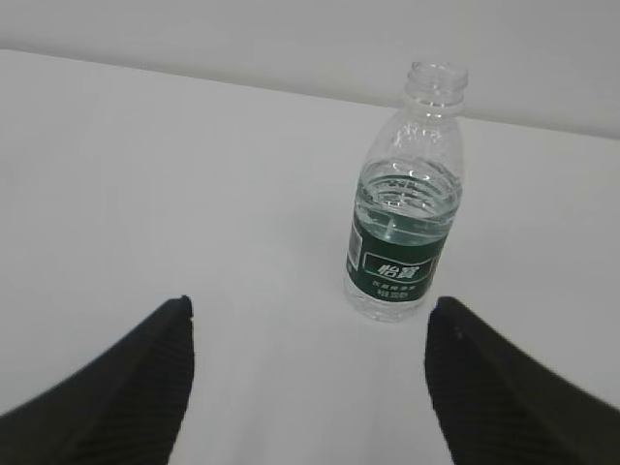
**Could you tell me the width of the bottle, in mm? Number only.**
58

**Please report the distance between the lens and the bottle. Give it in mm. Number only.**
274

